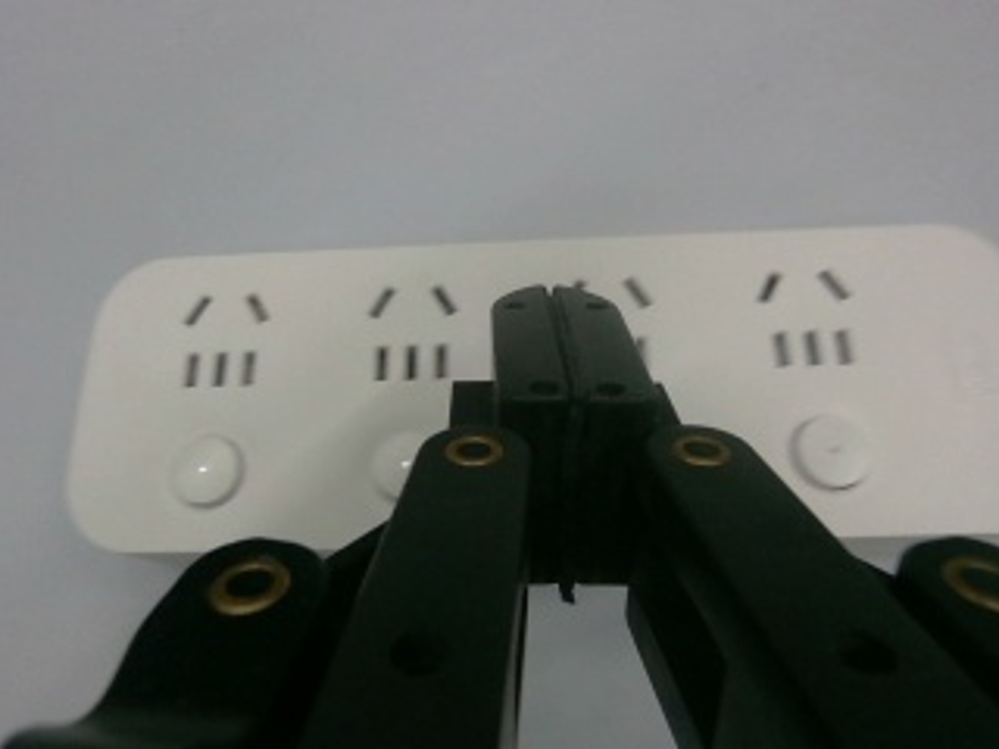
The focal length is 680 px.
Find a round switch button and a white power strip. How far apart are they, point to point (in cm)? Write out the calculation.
Round switch button: pixel (831, 444), depth ≈ 13.4 cm
White power strip: pixel (841, 344), depth ≈ 14.2 cm
Gap across the image ≈ 2.1 cm
Depth gap = 14.2 - 13.4 = 0.8 cm
Total distance = √(gap across the image² + depth gap²) = √(2.1² + 0.8²) = 2.2 cm
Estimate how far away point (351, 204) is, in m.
0.196
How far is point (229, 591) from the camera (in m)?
0.061
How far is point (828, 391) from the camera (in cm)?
13.8
